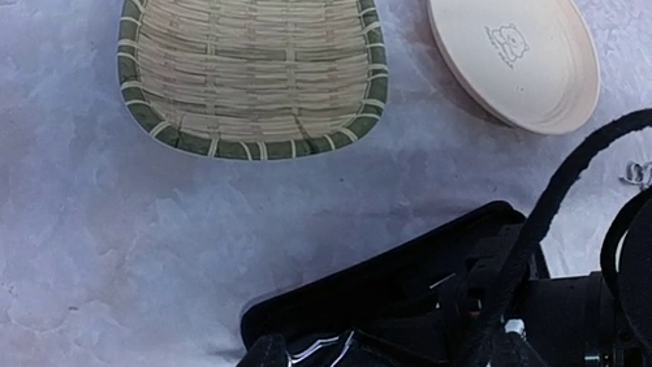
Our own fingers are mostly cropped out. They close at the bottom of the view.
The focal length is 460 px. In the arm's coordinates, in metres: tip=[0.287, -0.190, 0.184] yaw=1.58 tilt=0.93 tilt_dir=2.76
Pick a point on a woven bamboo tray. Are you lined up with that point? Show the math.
Woven bamboo tray: pixel (253, 24)
Where the gripper would land if lowered vertically: (249, 320)
Gap right in the picture ≈ -0.013 m
Gap up in the picture ≈ 0.189 m
Picture right, in the arm's axes = (cos(yaw), sin(yaw)) = (cos(1.58), sin(1.58)) = (-0.009, 1.000)
Picture up, in the arm's axes = (-sin(yaw), cos(yaw)) = (-1.000, -0.009)
Move = gap right × picture right + gap up × picture up = -0.013 × (-0.009, 1.000) + 0.189 × (-1.000, -0.009) = (-0.189, -0.015) m
New position = tip + move = (0.287, -0.190) + (-0.189, -0.015) = (0.098, -0.205) m
Distance to move = √((-0.189)² + (-0.015)²) = 0.190 m
Lined up (within 0.02 m)? 0.190 ≥ 0.02, so no
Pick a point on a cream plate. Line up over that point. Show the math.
Cream plate: pixel (512, 35)
Where the gripper would land if lowered vertically: (249, 320)
Gap right in the picture ≈ 0.219 m
Gap up in the picture ≈ 0.244 m
Picture right, in the arm's axes = (cos(yaw), sin(yaw)) = (cos(1.58), sin(1.58)) = (-0.009, 1.000)
Picture up, in the arm's axes = (-sin(yaw), cos(yaw)) = (-1.000, -0.009)
Move = gap right × picture right + gap up × picture up = 0.219 × (-0.009, 1.000) + 0.244 × (-1.000, -0.009) = (-0.246, 0.217) m
New position = tip + move = (0.287, -0.190) + (-0.246, 0.217) = (0.041, 0.027) m
Distance to move = √((-0.246)² + 0.217²) = 0.328 m
Already lined up (within 0.02 m)? 0.328 ≥ 0.02, so no
